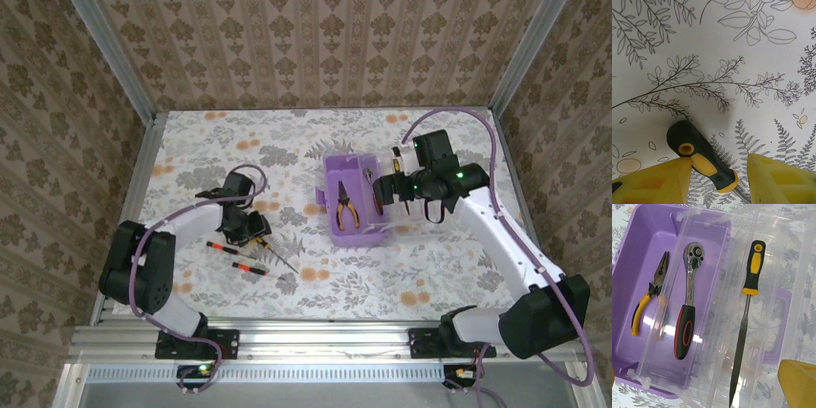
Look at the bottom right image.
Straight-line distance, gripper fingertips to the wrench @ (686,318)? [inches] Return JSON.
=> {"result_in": 4.2}
